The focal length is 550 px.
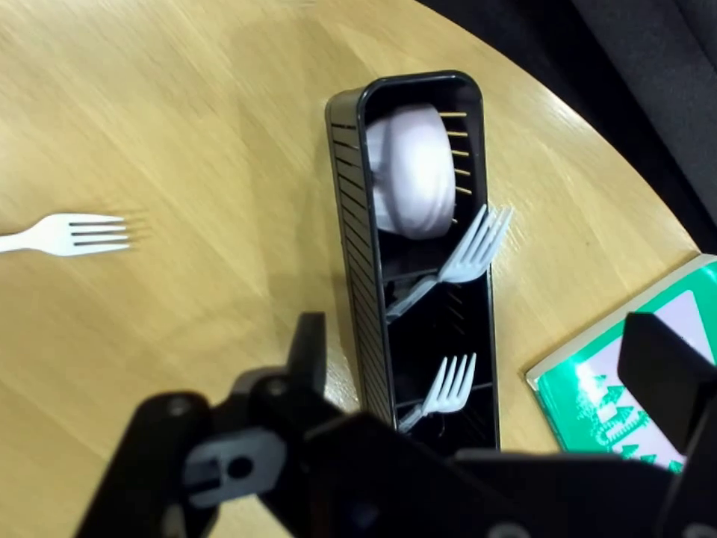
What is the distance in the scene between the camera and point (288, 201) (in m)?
0.350

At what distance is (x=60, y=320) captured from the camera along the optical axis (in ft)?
1.100

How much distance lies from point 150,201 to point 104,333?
8.9 cm

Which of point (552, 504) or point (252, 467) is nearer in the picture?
point (552, 504)

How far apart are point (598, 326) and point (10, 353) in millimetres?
417

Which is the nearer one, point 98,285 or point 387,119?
point 387,119

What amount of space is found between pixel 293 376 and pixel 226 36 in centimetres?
25.6

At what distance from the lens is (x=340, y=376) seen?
1.285 ft

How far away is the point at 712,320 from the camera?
0.461 m

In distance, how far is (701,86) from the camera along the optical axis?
728 millimetres

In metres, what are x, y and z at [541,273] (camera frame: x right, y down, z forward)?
(0.141, 0.004, 0.420)

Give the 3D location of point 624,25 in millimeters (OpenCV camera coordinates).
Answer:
(364, -333, 744)

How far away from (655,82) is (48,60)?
0.772 metres

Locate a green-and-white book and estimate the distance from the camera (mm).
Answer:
(588, 397), 443 mm

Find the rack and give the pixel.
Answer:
[358, 224]

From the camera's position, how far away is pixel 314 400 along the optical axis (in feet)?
0.364

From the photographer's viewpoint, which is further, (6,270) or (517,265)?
(517,265)

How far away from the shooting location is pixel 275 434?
10.7 centimetres

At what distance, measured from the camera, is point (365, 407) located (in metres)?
0.385
